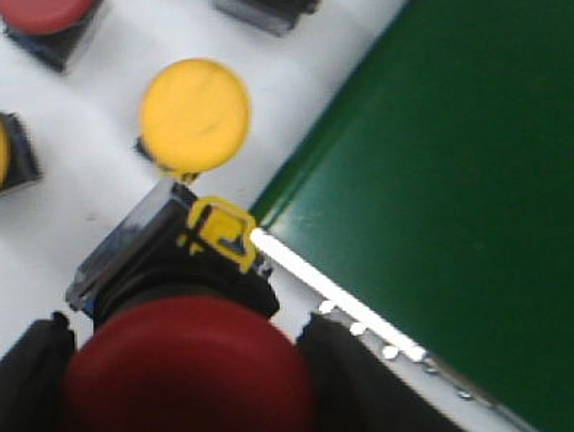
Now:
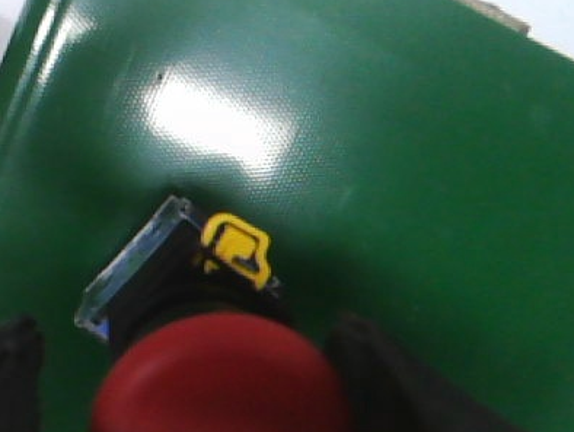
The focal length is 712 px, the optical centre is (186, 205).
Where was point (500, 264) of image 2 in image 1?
out of view
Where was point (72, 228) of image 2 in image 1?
[429, 122]
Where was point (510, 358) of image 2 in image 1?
out of view
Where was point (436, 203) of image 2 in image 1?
out of view
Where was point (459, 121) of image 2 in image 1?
out of view
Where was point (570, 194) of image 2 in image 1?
out of view
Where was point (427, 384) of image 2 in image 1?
on the gripper
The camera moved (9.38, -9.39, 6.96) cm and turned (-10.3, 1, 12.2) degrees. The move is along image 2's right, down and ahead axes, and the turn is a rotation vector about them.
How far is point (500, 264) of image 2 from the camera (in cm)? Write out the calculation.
In image 1: out of view, so can't triangulate
Depth by eye ≈ 18.1 cm
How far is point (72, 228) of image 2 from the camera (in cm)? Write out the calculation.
In image 1: (429, 122)
Lens distortion: small
Corrected for the turn = (429, 122) rotated by (10.3, -1, -12.2) degrees = (388, -61)
Disparity in x = 388 - 72 = 316 px
Pixels from centre = 388 - 186 = 202 px
Depth = (focal length × move right - pixels from centre × move ahead) / disparity = (712 × 9.38 - 202 × 6.96) / 316 = (6678.56 - 1405.92) / 316 = 5272.64 / 316 = 16.7 cm
